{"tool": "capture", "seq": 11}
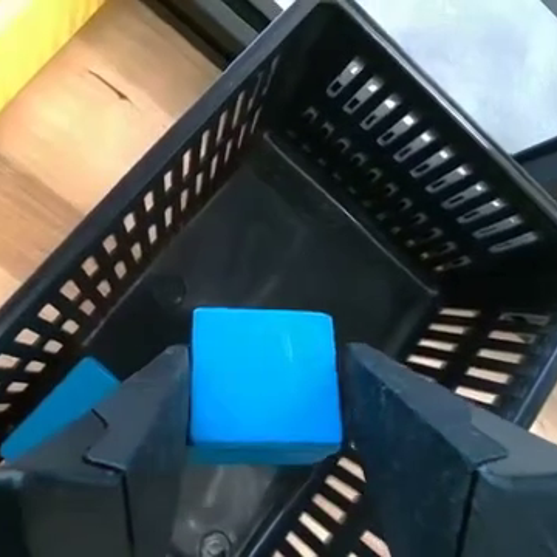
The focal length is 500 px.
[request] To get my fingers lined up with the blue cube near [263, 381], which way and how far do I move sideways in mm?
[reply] 2 to the left
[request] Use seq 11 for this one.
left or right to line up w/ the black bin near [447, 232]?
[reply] right
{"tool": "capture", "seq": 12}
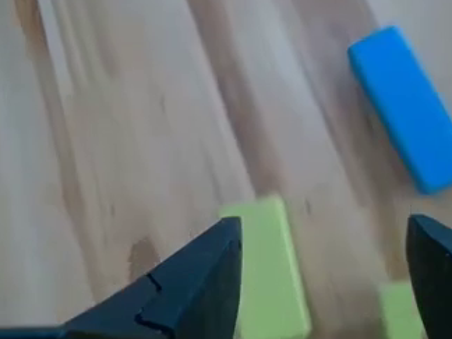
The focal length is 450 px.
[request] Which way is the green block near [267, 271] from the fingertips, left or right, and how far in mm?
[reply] 18 to the left
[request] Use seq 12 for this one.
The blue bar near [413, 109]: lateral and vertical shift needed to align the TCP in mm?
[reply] 45 to the right and 7 up
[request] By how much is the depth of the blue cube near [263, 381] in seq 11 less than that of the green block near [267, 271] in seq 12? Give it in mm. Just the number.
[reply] 97
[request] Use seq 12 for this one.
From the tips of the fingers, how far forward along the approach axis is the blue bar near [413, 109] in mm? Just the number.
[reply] 93
